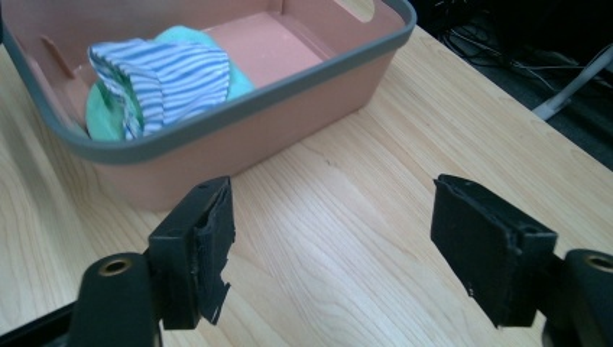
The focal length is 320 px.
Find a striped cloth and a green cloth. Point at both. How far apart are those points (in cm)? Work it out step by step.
Striped cloth: pixel (165, 78), depth ≈ 25.7 cm
Green cloth: pixel (103, 109), depth ≈ 25.6 cm
Offset in the image plane ≈ 5.7 cm
Depth offset = 25.7 - 25.6 = 0.1 cm
Total distance = √(offset in the image plane² + depth offset²) = √(5.7² + 0.1²) = 5.7 cm
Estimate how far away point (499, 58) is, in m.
1.591
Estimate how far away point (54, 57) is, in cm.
25.6
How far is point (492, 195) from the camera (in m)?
0.081
